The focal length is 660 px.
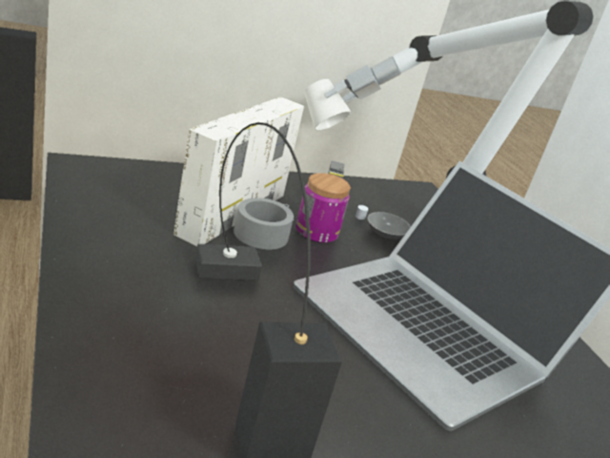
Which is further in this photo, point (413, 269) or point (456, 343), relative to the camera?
point (413, 269)

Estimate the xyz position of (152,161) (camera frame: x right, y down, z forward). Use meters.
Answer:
(-0.311, -0.137, 1.359)

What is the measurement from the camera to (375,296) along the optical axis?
1.08 m

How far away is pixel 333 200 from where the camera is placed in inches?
46.29

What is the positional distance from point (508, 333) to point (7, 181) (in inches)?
73.65

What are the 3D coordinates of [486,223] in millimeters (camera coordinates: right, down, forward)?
(308, -9, 1126)

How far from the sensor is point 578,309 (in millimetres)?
1001

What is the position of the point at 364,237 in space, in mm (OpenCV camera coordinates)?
(115, 16, 1279)

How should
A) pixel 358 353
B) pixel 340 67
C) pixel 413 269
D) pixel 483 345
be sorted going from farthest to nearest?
pixel 340 67
pixel 413 269
pixel 483 345
pixel 358 353

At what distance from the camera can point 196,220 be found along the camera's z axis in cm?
109.6

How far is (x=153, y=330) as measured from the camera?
90.6 centimetres

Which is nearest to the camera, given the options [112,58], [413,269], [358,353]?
[358,353]

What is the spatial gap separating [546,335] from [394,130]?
84.0cm

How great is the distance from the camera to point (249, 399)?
737mm

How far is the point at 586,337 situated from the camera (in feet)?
4.96

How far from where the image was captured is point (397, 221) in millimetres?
1334

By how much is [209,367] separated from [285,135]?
0.52 metres

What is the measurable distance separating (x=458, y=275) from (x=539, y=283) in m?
0.14

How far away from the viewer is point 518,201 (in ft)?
3.63

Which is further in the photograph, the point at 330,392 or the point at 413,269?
the point at 413,269

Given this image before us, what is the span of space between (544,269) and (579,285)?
0.190 ft

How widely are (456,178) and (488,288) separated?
0.698 feet

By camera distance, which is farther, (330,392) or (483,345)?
(483,345)
